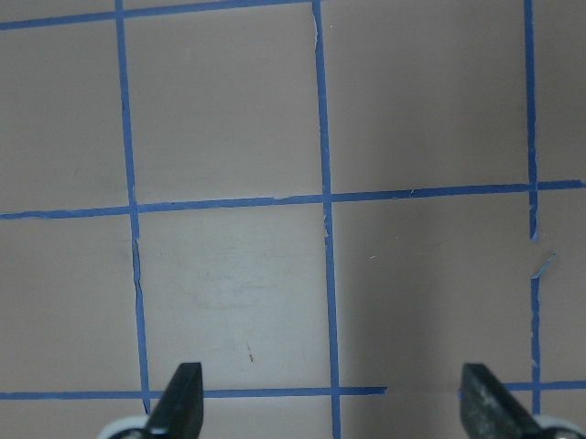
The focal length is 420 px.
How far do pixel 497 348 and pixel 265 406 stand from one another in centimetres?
29.3

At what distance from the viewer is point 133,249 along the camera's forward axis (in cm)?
53.1

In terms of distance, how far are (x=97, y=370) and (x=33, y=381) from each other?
3.49 inches

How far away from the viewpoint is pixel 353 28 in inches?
19.70

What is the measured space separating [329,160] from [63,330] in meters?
0.400

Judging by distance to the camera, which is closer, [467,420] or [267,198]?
[467,420]

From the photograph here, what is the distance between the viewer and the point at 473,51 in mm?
493

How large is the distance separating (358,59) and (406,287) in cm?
27.8

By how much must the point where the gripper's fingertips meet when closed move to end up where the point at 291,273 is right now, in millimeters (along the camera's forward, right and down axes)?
(361, -17, 6)

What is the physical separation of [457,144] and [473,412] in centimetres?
41.9

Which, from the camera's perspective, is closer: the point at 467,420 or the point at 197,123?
the point at 467,420

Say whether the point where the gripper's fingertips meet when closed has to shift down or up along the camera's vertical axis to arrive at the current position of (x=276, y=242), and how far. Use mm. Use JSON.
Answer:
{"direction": "up", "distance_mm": 31}

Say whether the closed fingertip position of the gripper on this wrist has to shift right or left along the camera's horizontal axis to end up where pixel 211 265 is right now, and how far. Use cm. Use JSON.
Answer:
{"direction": "left", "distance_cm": 11.6}

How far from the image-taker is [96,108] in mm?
525

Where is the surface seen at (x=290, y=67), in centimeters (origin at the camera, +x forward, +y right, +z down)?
(50.7, -0.6, -18.4)

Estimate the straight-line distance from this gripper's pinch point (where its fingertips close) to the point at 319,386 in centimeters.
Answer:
39.5

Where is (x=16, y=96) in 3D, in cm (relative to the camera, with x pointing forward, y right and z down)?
(53.0, -35.0, -15.7)

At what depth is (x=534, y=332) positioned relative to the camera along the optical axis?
50.7 centimetres

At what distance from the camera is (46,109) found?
0.529 meters

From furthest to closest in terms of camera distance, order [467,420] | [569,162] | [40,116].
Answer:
1. [40,116]
2. [569,162]
3. [467,420]

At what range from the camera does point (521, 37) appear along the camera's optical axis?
0.489 meters

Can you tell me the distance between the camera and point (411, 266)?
0.512m

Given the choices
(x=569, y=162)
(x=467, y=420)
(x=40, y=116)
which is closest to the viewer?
(x=467, y=420)

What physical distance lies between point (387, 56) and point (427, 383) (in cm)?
39.7

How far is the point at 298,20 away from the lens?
504 millimetres

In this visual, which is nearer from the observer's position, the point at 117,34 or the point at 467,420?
the point at 467,420

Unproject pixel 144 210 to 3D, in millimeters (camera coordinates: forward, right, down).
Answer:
(528, -188, -13)
